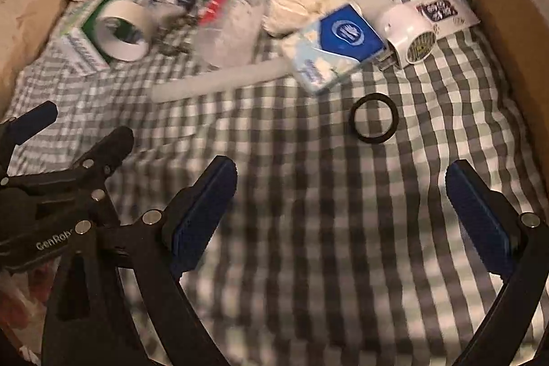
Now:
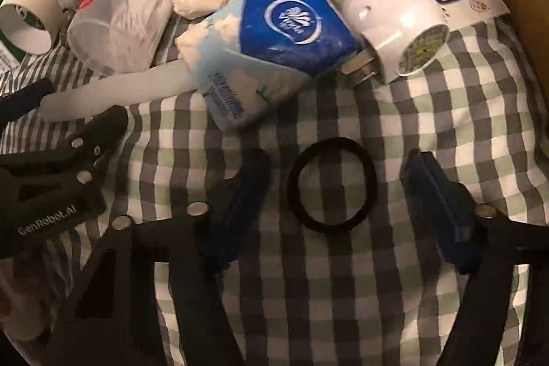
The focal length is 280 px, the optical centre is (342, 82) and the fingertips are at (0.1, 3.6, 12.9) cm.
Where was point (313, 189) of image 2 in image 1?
[363, 121]
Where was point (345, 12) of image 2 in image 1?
[376, 27]
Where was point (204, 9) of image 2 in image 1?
[291, 27]
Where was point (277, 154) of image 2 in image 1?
[341, 103]
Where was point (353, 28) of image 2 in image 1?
[381, 36]
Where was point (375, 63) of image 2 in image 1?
[394, 55]
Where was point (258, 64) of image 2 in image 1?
[331, 55]
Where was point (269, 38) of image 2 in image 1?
[336, 42]
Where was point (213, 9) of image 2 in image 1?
[297, 27]
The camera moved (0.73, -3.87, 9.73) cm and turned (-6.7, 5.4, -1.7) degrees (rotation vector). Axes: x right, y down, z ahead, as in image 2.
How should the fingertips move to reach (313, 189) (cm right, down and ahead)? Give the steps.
Same point in image 1: (363, 121)
Lens distortion: small
Without the rotation = (363, 121) rotated by (6.7, -5.4, 1.7) degrees = (336, 88)
Parallax in y = 88 - 189 = -101 px
Pixels from centre = 88 - 82 = 6 px
Depth = (focal length * move down - pixels from centre * move ahead) / parallax = (280 * (-3.87) - 6 * 9.73) / (-101) = (-1083.6 - 58.38) / (-101) = -1141.98 / (-101) = 11.3 cm
Right of the camera ≈ -1.3 cm
Down from the camera ≈ 4.6 cm
Offset = (right, down, depth) - fingertips = (-1.3, 4.6, 11.3) - (0.1, 3.6, 12.9) = (-1.4, 1.0, -1.6) cm
Between the fingers? yes
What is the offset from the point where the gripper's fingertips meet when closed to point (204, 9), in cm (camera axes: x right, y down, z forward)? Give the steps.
Same point in image 1: (291, 27)
Lens distortion: too large to triangulate
Depth ≈ 14.1 cm
Right of the camera ≈ -7.8 cm
Down from the camera ≈ -4.1 cm
Offset = (right, down, depth) - fingertips = (-7.8, -4.1, 14.1) - (0.1, 3.6, 12.9) = (-7.9, -7.7, 1.2) cm
Between the fingers? no
